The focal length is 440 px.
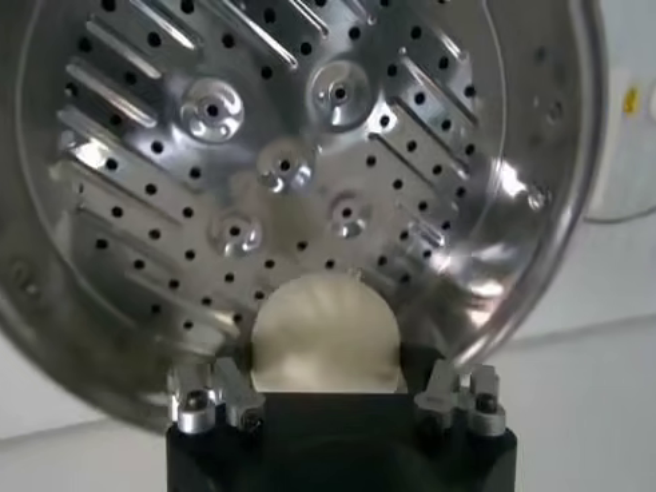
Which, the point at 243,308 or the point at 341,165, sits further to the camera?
the point at 243,308

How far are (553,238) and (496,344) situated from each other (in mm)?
69

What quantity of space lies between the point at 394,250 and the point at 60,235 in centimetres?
20.9

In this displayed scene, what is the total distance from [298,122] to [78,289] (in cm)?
16.6

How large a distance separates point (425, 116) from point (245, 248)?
13.8cm

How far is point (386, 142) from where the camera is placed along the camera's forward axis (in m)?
0.270

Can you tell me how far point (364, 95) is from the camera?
0.253 meters

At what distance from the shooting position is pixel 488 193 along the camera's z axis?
29.5cm

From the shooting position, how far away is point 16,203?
217 millimetres

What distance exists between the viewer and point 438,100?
26.5 cm

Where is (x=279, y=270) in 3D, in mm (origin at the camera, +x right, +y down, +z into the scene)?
(-32, 16, 291)

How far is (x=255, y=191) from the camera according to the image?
26.4 cm

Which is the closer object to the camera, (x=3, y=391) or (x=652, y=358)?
(x=3, y=391)

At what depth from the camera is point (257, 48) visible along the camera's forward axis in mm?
230

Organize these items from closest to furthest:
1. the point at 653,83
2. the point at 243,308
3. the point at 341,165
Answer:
1. the point at 341,165
2. the point at 243,308
3. the point at 653,83

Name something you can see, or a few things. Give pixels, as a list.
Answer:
- baozi [325,334]

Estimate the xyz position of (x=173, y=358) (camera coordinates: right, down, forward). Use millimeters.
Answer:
(-102, 74, 281)

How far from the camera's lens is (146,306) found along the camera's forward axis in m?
0.279
